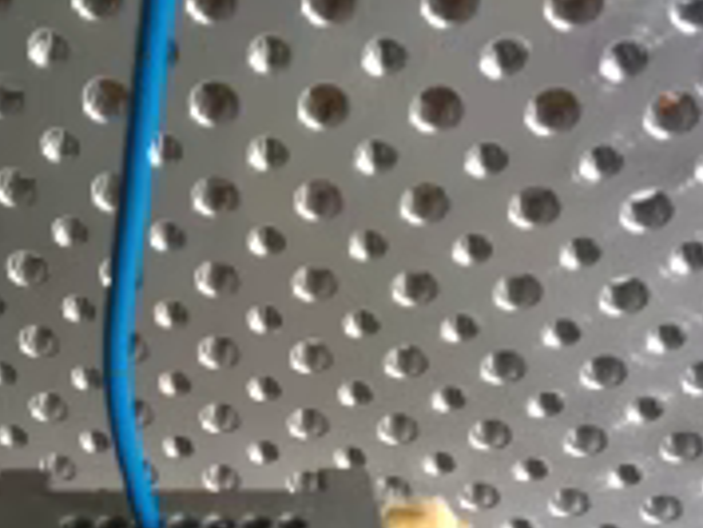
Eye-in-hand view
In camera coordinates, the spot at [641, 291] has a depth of 10 inches.
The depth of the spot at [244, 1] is 8 inches.
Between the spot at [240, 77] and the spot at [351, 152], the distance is 1 inch.
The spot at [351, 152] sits 9 inches from the camera.
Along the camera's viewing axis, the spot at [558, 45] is 8 inches out.
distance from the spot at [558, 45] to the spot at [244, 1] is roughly 2 inches
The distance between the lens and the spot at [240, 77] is 9 inches.
